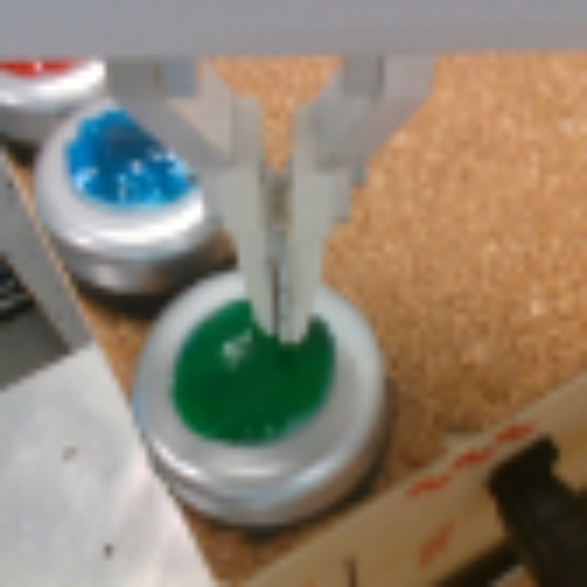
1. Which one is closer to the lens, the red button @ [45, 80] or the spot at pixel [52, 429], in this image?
The red button @ [45, 80].
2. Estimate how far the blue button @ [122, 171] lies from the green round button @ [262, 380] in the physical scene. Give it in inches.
3.2 in.
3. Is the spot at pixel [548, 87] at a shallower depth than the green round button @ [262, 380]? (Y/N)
N.
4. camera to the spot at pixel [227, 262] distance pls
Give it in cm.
23.2 cm.
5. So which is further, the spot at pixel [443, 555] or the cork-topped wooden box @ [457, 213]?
The spot at pixel [443, 555].
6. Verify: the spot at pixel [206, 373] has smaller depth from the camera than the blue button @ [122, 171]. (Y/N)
Y.
